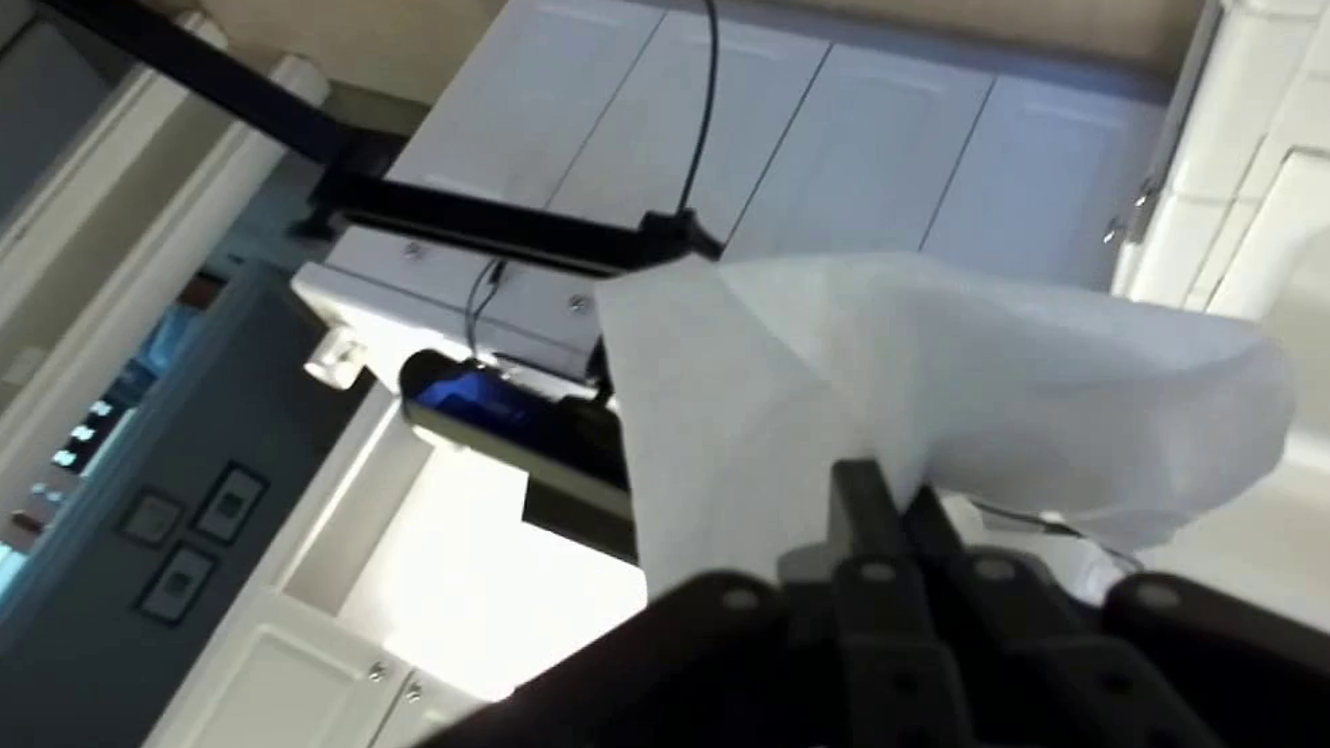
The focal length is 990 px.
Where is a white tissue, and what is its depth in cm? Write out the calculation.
Location: (987, 386)
Edges: (621, 432), (1291, 374)
Apparent size = √((1291 − 621)² + (432 − 374)²) = 673 px
True size ≈ 12.1 cm
Depth = focal length × true size / apparent size = 990 × 12.1 / 673 = 17.8 cm
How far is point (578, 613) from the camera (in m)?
2.25
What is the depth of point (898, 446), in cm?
16.9
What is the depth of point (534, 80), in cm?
195.5
